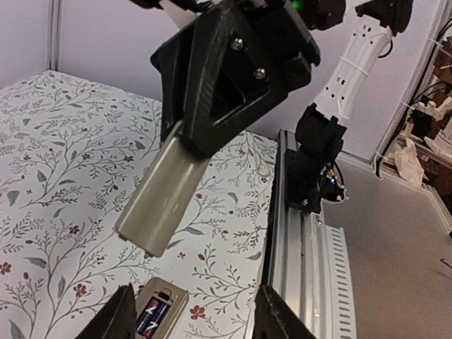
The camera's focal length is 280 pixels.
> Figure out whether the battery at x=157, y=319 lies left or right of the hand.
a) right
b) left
b
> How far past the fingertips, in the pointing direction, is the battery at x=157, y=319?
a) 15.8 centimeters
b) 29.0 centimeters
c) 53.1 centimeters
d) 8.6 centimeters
d
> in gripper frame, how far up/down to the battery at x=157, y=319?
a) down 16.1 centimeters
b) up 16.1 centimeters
a
